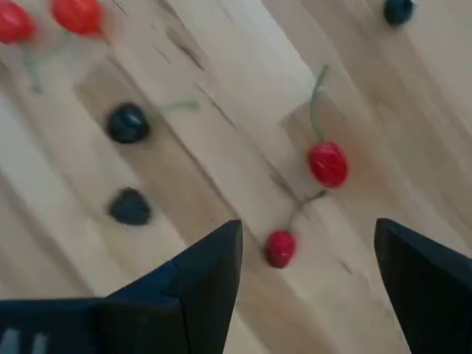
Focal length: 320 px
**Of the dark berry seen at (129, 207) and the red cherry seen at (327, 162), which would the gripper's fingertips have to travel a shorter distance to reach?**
red cherry

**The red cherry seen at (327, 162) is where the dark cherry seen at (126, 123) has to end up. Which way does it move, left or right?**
right

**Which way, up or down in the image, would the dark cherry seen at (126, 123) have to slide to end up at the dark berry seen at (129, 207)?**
down

